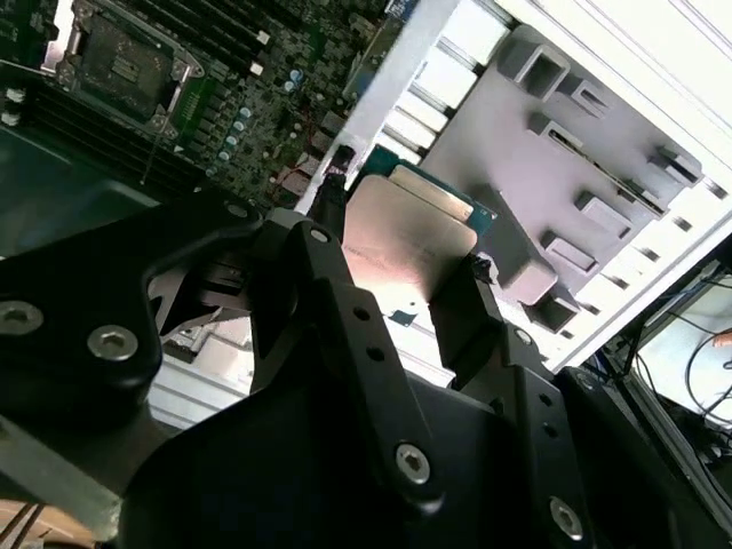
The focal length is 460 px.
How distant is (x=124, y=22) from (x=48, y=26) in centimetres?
5.6

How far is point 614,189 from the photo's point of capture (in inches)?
16.13

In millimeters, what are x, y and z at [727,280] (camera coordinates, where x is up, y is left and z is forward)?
(-24, -1039, 1280)

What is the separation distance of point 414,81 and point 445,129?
0.154 feet

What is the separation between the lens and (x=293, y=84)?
342 mm

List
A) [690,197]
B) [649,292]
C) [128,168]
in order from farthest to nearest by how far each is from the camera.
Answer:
[649,292], [690,197], [128,168]

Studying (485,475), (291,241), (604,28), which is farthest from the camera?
(604,28)

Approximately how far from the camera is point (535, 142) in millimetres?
388

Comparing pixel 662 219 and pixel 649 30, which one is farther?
pixel 662 219

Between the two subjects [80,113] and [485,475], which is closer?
[485,475]

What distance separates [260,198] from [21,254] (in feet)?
1.11

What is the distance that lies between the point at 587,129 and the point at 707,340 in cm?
140.9

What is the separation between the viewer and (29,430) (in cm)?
5.7

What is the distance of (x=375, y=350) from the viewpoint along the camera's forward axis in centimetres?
8.0

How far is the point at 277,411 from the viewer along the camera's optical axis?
2.73 inches

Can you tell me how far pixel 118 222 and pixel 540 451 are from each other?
0.09 m

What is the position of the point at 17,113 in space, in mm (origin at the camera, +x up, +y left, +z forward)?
(122, 266, 345)

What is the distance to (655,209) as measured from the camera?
39.7 centimetres

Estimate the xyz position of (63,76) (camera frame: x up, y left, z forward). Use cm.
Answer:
(14.9, 22.8, 34.0)

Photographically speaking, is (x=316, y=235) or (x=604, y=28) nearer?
(x=316, y=235)

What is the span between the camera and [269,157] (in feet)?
1.24

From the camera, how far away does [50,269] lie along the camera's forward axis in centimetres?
6.9

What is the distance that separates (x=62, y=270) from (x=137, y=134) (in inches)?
13.60
